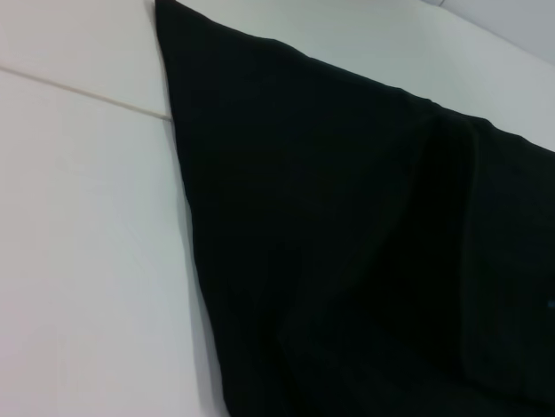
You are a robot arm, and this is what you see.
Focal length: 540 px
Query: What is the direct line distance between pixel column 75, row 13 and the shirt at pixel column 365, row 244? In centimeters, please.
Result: 23.9 centimeters
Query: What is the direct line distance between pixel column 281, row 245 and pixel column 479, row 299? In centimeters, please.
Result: 14.1 centimeters
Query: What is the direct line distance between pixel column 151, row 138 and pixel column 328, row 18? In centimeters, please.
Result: 36.9 centimeters
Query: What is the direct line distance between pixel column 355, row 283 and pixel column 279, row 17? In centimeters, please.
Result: 33.4 centimeters
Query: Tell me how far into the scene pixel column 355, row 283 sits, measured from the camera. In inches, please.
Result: 11.3 inches
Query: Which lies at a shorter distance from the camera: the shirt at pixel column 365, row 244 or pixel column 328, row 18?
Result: the shirt at pixel column 365, row 244
